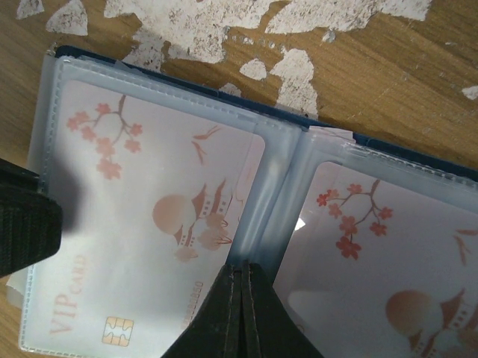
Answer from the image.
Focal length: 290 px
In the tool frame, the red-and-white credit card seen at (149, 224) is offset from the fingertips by 2.8 cm to the left, 2.1 cm up and 0.2 cm forward.
